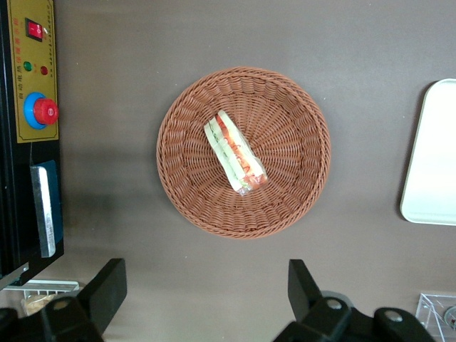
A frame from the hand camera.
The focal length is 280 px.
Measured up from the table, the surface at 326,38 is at zero centimetres.
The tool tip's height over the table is thirty-eight centimetres.
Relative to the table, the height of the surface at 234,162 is eleven centimetres.
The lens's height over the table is fifty-three centimetres.
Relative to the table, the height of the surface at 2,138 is fifteen centimetres.
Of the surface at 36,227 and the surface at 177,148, the surface at 177,148 is lower.
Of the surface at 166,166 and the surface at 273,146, the surface at 273,146 is lower.
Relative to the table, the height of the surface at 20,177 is thirteen centimetres.
